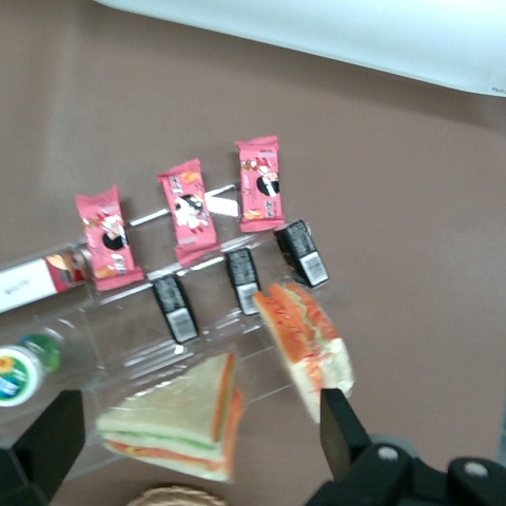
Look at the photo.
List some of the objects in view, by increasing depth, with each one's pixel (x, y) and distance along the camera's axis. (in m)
1. wrapped sandwich: [314, 353]; 0.327 m
2. wrapped sandwich: [188, 423]; 0.332 m
3. small black packet: [170, 293]; 0.423 m
4. small black packet: [239, 264]; 0.430 m
5. small black packet: [297, 248]; 0.435 m
6. pink snack packet: [113, 265]; 0.495 m
7. pink snack packet: [183, 187]; 0.503 m
8. pink snack packet: [259, 169]; 0.512 m

